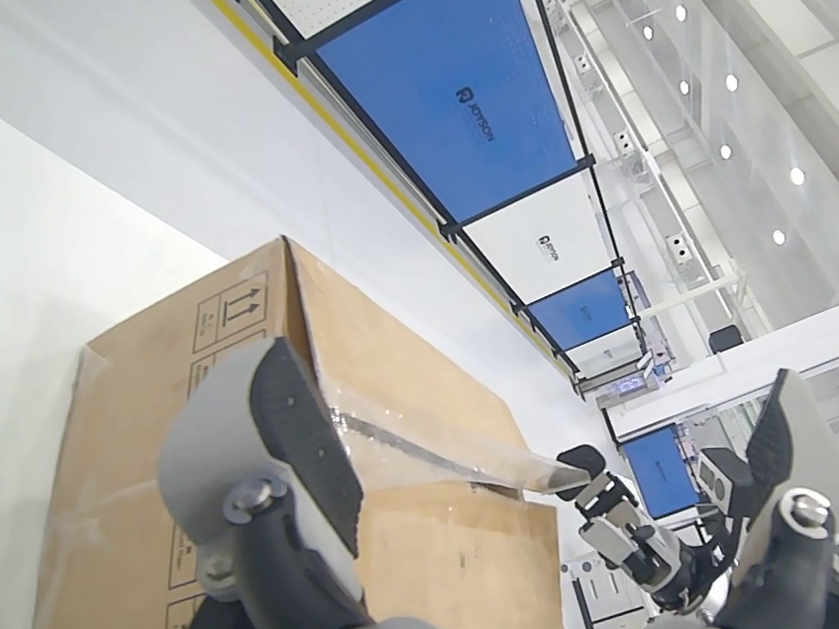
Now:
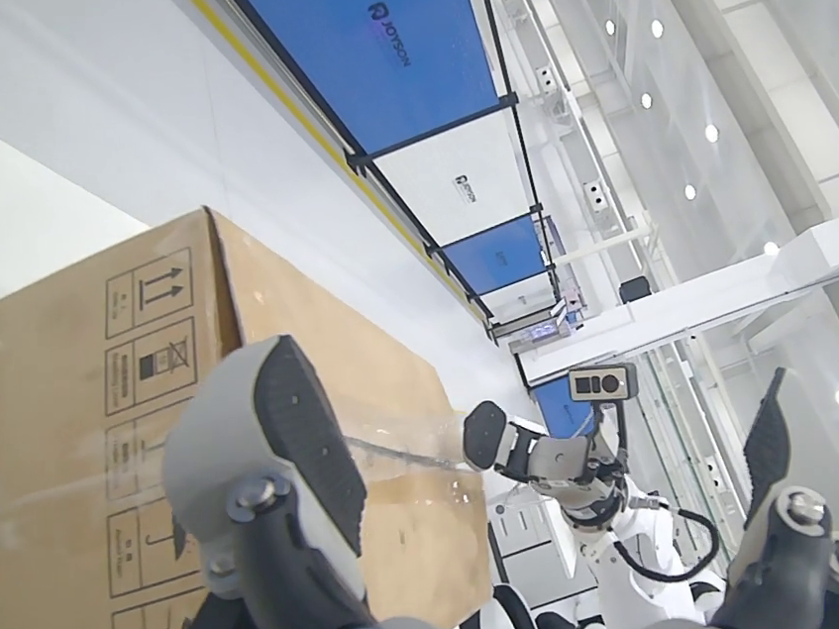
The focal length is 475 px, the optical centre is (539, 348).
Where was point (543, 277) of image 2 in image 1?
[628, 331]
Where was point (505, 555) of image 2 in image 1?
[596, 620]
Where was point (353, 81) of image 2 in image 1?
[443, 159]
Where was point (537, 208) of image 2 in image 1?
[619, 262]
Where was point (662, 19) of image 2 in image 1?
[736, 73]
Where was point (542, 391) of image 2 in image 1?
[632, 447]
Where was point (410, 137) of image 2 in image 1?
[496, 204]
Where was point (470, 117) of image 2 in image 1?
[550, 181]
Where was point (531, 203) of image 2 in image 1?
[612, 257]
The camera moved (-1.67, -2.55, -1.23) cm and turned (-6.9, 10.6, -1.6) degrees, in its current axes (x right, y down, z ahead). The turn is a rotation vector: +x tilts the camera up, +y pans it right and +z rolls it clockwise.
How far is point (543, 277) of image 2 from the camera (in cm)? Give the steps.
In image 1: (628, 331)
Lens distortion: small
With the camera's turn undone = (628, 331) rotated by (6.9, -10.6, 1.6) degrees = (541, 275)
Disparity in x = 541 - 543 = -2 px, too small to triangulate
Estimated depth ~ 606.9 cm
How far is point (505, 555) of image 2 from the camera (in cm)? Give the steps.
In image 1: (596, 620)
Lens distortion: small
With the camera's turn undone = (596, 620) rotated by (6.9, -10.6, 1.6) degrees = (501, 548)
Disparity in y = 548 - 555 = -7 px, too small to triangulate
Estimated depth ~ 309.8 cm
